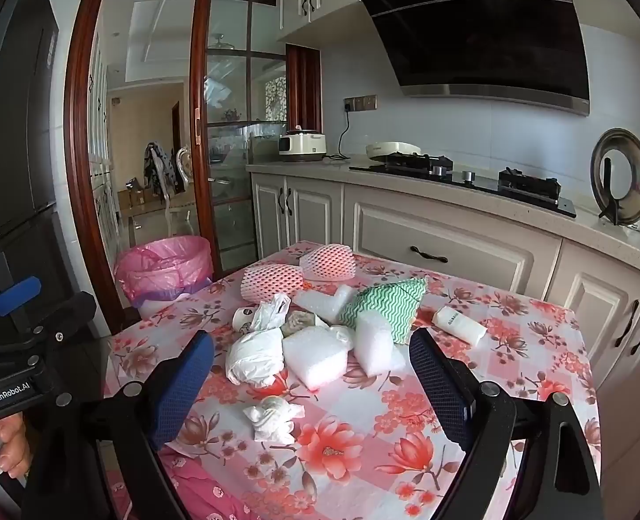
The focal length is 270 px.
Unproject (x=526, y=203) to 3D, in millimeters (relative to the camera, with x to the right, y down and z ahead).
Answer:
(482, -131, 490)

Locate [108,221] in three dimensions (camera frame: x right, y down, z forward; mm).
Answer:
(-2037, -376, 2028)

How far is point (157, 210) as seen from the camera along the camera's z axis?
4.150m

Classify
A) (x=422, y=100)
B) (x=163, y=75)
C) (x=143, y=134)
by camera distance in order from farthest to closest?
1. (x=143, y=134)
2. (x=163, y=75)
3. (x=422, y=100)

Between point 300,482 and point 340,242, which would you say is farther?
point 340,242

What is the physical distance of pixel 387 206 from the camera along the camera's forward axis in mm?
833

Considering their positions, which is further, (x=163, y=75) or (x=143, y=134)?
(x=143, y=134)

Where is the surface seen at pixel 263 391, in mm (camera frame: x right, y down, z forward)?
(-74, 173, 324)

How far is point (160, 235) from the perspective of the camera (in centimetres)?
293.7

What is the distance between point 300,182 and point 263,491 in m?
1.110

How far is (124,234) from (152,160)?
4.764 feet

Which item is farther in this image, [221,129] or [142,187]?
[142,187]

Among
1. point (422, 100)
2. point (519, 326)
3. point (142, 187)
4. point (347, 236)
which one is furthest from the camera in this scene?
point (142, 187)

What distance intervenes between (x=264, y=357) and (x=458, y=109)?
1.282 metres

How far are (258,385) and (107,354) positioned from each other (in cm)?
133.7

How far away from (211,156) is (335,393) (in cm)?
156.1

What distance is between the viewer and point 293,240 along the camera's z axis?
1.319 m

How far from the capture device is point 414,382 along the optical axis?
329 mm

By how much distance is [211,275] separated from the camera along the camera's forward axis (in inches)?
24.34

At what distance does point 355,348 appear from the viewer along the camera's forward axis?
1.203 ft

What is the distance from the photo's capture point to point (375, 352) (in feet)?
1.076

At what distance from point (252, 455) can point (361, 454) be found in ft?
0.392

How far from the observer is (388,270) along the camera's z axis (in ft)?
2.129
